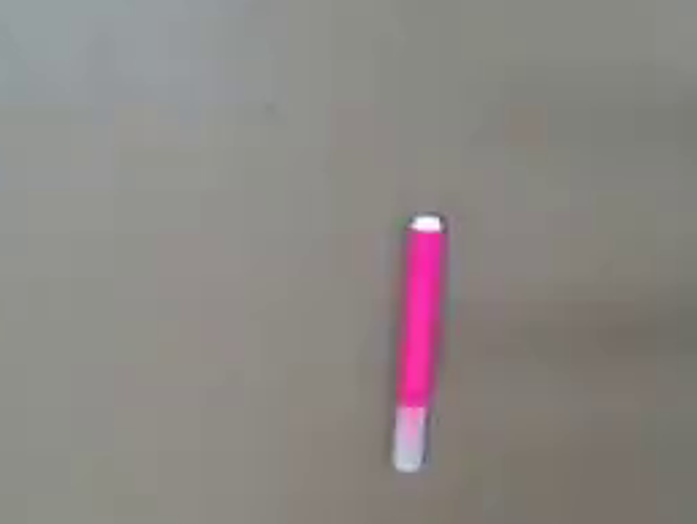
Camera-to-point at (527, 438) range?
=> Approx. 55.1 cm.
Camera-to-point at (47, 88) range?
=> Approx. 52.6 cm.
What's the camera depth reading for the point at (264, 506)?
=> Approx. 56.4 cm.
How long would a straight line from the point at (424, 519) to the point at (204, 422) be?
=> Approx. 13.0 cm.
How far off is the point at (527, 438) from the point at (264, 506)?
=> Approx. 14.7 cm.
